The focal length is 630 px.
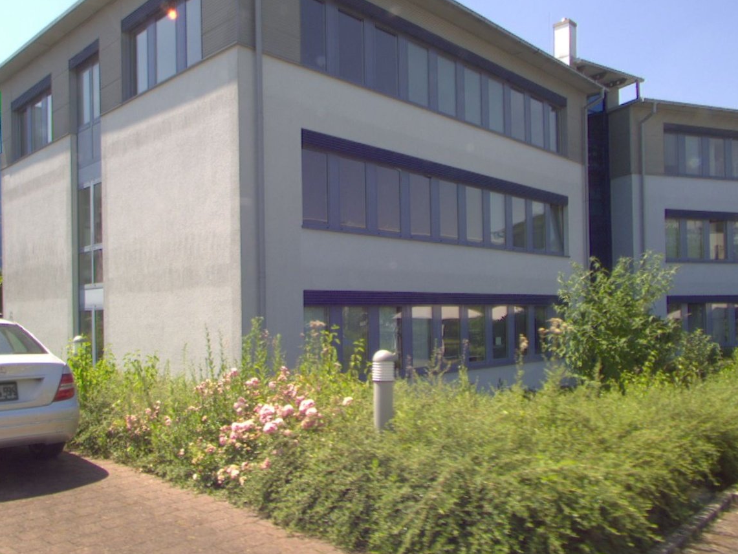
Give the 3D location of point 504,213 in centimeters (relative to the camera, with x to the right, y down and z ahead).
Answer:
(396, -181, 1949)

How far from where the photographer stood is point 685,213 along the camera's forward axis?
2619 cm

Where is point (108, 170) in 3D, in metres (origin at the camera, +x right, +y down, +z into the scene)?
(-6.53, -2.57, 15.40)

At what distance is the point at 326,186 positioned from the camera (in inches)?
543

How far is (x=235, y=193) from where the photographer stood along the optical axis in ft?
39.2

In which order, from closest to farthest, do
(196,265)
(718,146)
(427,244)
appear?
(196,265) → (427,244) → (718,146)

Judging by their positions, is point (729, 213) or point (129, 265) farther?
point (729, 213)

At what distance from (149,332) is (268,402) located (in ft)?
28.1

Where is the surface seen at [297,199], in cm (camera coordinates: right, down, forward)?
(-147, -152, 1290)

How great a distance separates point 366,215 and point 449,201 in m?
3.58

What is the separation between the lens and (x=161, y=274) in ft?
44.8

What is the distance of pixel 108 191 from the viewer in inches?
606

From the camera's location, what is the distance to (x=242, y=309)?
11749 mm

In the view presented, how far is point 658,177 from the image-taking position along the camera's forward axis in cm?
2572

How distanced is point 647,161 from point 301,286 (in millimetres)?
17829

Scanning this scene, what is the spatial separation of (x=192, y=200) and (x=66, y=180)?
6.48m

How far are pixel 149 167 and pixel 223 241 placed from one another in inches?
133

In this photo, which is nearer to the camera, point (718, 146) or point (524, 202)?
point (524, 202)

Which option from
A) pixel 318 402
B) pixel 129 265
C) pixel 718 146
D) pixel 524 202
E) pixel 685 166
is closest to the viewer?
pixel 318 402

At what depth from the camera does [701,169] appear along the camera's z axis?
88.6 feet

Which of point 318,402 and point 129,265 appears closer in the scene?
point 318,402

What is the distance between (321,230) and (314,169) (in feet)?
4.30

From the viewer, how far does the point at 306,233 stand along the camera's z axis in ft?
42.7
